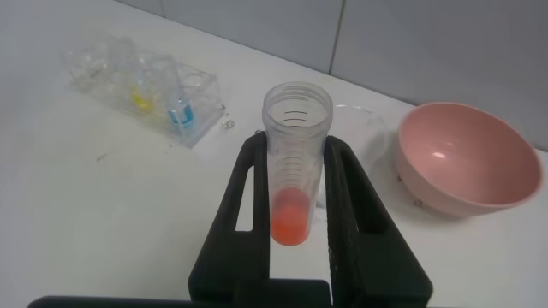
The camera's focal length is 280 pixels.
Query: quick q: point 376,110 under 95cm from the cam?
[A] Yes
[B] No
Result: A
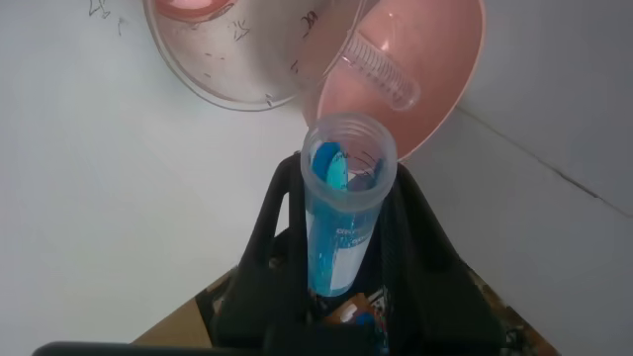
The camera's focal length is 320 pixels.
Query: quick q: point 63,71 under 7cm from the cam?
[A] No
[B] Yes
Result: A
